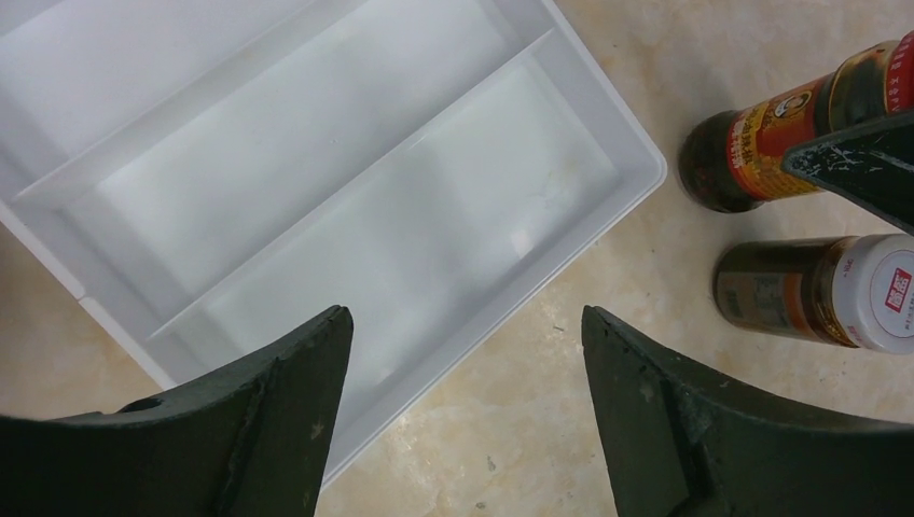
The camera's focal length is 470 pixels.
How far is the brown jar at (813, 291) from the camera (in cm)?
26.3
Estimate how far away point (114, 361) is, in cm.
23.4
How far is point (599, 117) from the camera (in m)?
0.276
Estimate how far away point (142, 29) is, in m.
0.239
